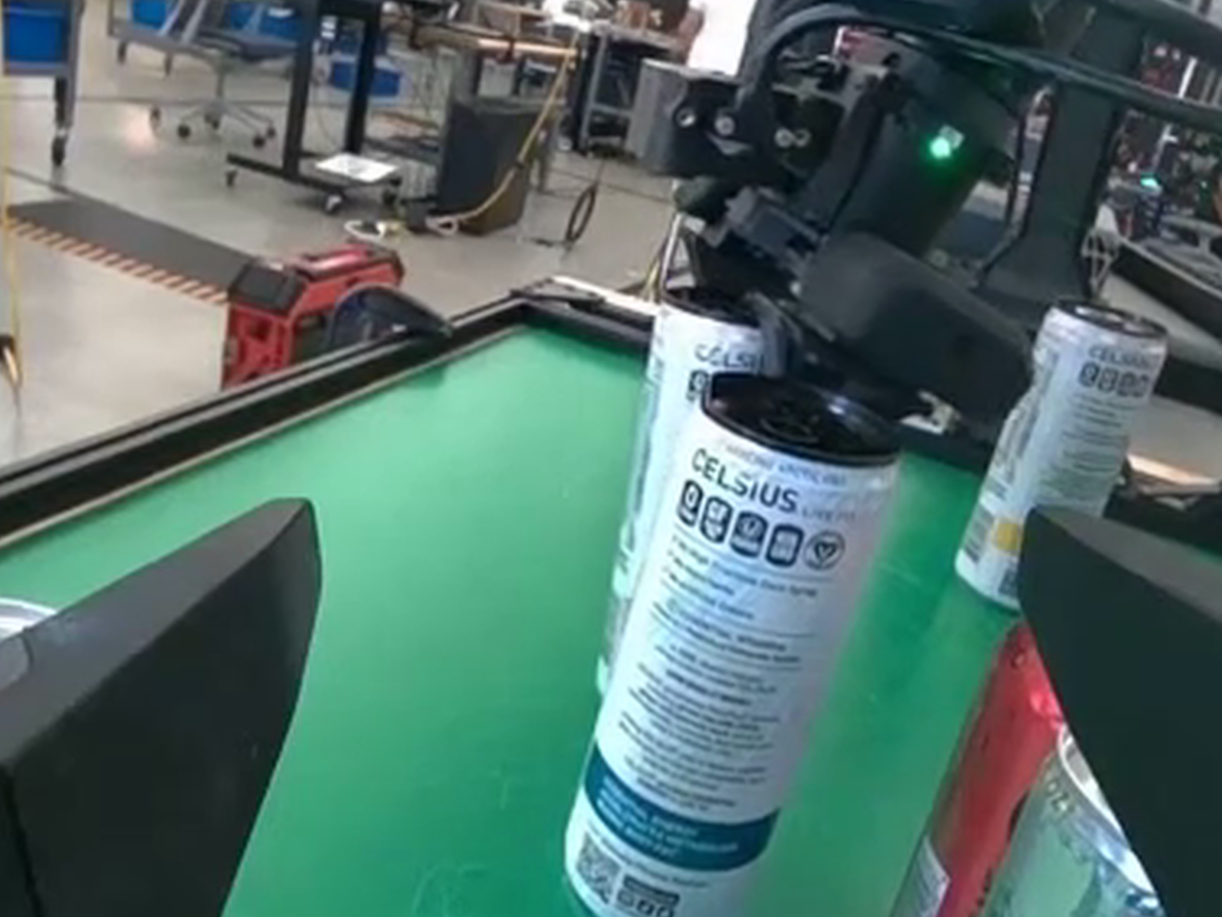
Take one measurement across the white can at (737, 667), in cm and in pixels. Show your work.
Physical size ≈ 5.1 cm
Endpoints: (626, 631), (817, 694)
Size in pixels = √((817 - 626)² + (694 - 631)²) = 201 px
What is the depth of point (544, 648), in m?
0.411
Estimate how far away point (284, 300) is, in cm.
206.2
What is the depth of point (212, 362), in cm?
236.4
